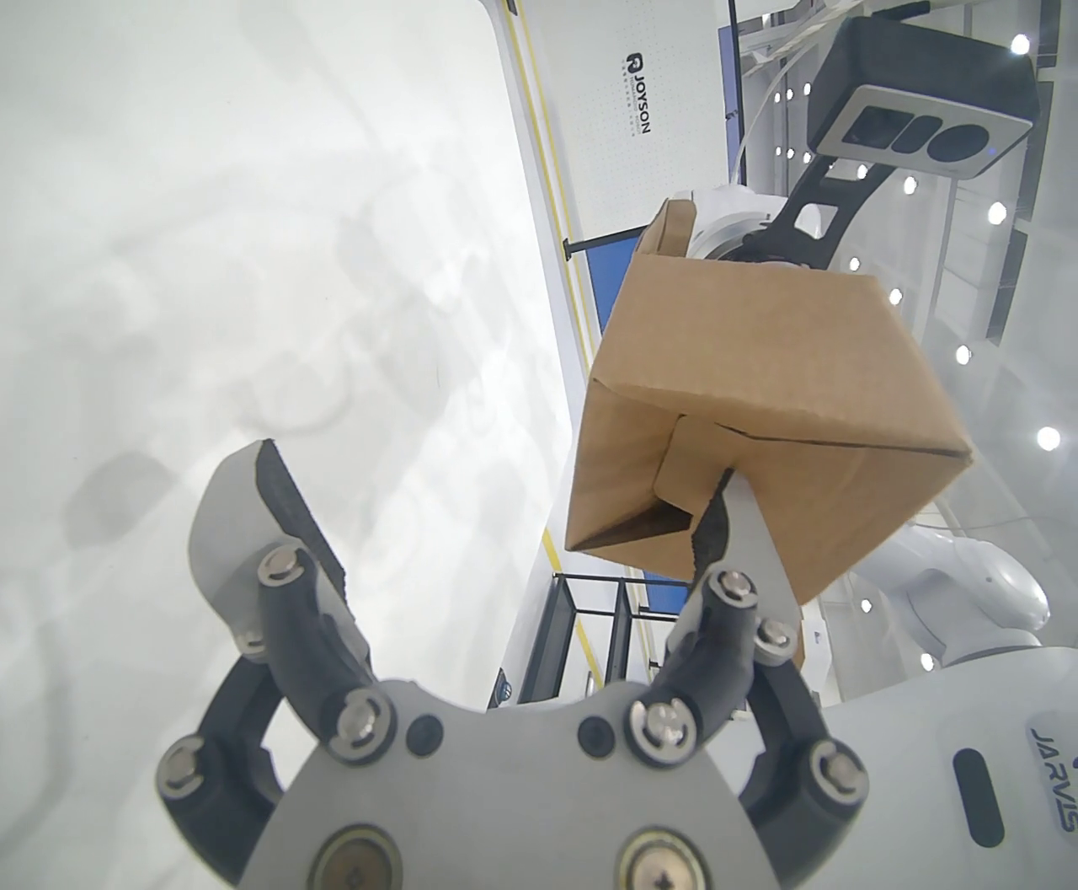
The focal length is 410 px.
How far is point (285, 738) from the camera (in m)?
0.19
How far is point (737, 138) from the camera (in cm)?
220.9
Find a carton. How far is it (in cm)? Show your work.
Pixel: (756, 397)
Edges: (592, 368), (942, 490)
Span in pixels = sqrt((942 - 592)^2 + (490 - 368)^2) = 371 px
Physical span: about 8.2 cm
Depth = focal length * physical span / span in pixels = 410 * 8.2 / 371 = 9.1 cm
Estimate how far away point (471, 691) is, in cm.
36.7
